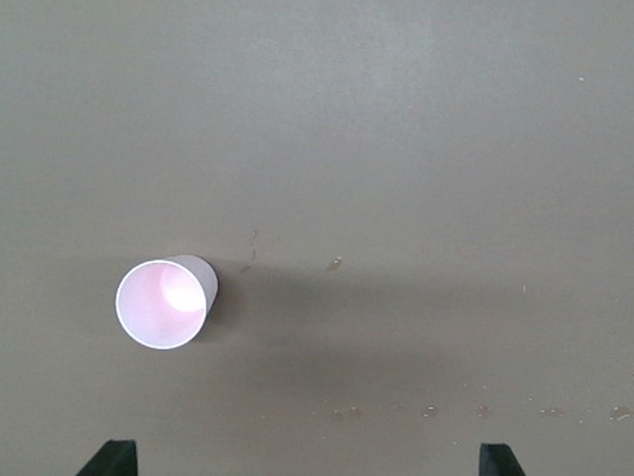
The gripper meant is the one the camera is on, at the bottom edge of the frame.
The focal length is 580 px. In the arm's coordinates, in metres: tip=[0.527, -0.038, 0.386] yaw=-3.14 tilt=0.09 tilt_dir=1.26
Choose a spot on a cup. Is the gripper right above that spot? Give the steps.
Cup: pixel (166, 297)
Spot straight below the gripper: (348, 230)
Gap right in the image ≈ -0.177 m
Gap up in the image ≈ -0.061 m
Image right, in the arm's axes = (cos(yaw), sin(yaw)) = (cos(-3.14), sin(-3.14)) = (-1.000, -0.002)
Image up, in the arm's axes = (-sin(yaw), cos(yaw)) = (0.002, -1.000)
Move = gap right · image right + gap up · image up = -0.177 · (-1.000, -0.002) + (-0.061) · (0.002, -1.000) = (0.177, 0.061) m
Goal = tip + move = (0.527, -0.038) + (0.177, 0.061) = (0.704, 0.023) m
Length of the move = √(0.177² + 0.061²) = 0.187 m
Lined up (within 0.02 m)? 0.187 ≥ 0.02, so no
